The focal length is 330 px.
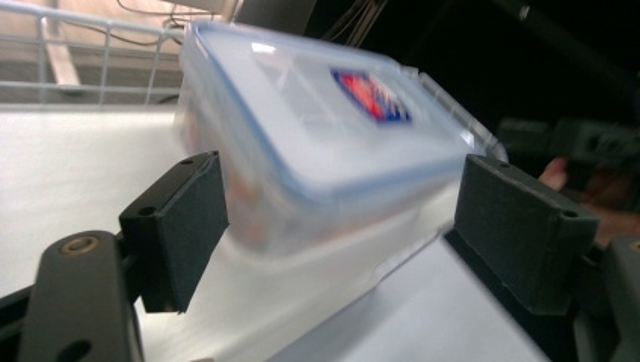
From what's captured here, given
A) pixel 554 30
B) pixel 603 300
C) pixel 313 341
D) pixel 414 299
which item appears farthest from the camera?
pixel 554 30

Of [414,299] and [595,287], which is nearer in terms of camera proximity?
[595,287]

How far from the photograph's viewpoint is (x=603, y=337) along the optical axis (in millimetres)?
64

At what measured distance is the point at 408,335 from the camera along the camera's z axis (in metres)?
0.451

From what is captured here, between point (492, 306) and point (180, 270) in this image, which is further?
point (492, 306)

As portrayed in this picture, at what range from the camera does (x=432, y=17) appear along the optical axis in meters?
1.151

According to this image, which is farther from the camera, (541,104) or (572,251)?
(541,104)

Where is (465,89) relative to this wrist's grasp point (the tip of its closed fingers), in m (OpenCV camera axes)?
(0.505, -0.317, 1.035)

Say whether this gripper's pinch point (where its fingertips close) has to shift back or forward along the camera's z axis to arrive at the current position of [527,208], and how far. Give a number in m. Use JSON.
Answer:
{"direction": "back", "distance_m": 0.028}

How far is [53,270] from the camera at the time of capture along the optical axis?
6.2 centimetres

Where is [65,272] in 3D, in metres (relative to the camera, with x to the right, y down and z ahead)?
(-0.048, 0.017, 0.062)

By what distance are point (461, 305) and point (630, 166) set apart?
1.350ft

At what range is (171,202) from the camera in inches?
3.01

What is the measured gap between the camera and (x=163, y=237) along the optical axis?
0.238ft

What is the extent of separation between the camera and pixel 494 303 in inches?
23.69

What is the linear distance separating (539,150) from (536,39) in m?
0.946

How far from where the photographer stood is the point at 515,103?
3.477ft

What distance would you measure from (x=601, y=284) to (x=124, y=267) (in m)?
0.099

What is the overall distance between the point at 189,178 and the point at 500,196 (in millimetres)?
84

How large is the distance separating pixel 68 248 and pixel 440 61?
1.287m

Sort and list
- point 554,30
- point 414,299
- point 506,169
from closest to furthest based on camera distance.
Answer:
1. point 506,169
2. point 414,299
3. point 554,30

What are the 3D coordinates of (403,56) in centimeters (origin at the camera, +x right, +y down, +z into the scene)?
(31.8, -47.6, 124.4)

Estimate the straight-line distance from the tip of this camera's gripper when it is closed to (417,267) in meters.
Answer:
0.500

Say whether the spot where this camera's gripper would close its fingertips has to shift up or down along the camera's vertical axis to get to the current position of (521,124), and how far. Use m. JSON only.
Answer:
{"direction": "up", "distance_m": 0.044}

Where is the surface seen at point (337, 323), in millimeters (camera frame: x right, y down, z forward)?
(21, 177, 406)

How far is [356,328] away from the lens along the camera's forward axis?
417 mm

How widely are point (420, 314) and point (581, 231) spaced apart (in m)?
0.468
